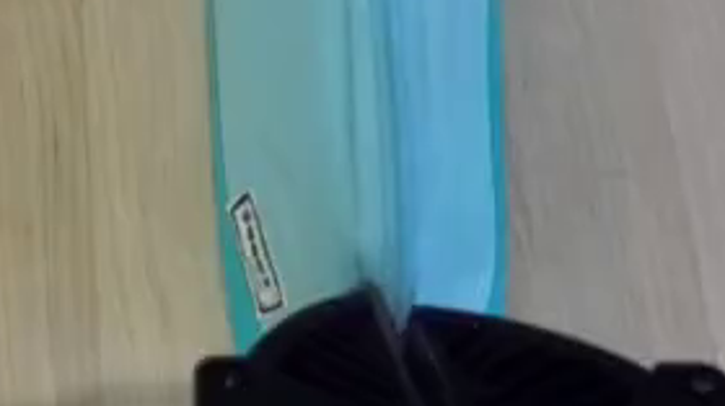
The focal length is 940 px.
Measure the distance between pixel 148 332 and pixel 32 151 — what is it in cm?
7.5

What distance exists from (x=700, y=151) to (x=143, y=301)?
0.582 feet

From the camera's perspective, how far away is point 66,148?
0.31 metres

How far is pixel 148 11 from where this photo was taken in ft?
1.06

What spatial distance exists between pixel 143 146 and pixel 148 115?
11mm

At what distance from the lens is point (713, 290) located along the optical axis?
30.3 centimetres

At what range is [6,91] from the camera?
1.021ft

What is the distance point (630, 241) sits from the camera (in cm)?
30.6

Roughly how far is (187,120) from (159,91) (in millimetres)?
14

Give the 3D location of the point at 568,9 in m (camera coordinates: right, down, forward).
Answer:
(0.064, -0.062, 0.328)

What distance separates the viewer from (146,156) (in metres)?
0.31

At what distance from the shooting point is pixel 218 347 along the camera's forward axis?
289 mm

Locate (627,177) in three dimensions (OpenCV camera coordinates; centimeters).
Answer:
(7.9, -0.7, 31.2)

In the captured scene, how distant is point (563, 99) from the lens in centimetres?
31.9

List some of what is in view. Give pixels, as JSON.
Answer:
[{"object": "bag", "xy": [353, 50]}]
